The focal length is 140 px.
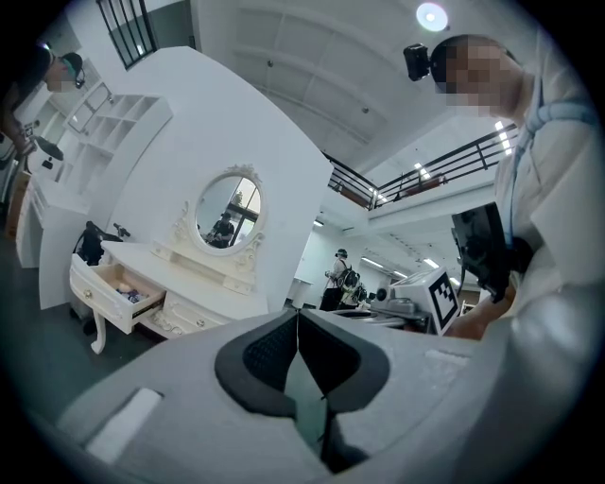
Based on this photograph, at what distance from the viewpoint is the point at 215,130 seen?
0.943 meters

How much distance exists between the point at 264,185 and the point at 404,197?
3460 millimetres

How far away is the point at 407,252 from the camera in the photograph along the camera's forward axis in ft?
12.446

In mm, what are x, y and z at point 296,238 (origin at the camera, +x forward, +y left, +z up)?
(1121, 30, -1)

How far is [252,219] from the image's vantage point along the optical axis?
1.024 m

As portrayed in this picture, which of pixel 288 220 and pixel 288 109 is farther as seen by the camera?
pixel 288 109

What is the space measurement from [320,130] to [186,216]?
5.037 meters

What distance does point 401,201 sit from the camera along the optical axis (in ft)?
8.138

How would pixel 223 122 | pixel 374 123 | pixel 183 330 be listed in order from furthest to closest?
pixel 374 123 > pixel 223 122 > pixel 183 330

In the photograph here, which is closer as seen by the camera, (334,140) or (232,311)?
(232,311)

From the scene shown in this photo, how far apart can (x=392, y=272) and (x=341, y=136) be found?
5.508 m

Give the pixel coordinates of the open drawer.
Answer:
[115, 293]

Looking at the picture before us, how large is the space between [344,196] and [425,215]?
211.1 cm

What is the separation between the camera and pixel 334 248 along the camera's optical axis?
4.400 m

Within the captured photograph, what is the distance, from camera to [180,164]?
2.868 feet

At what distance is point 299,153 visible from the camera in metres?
1.178

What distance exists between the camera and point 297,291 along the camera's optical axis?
12.007 feet

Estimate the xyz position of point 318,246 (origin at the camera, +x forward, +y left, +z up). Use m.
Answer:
(4.228, -0.538, -0.230)
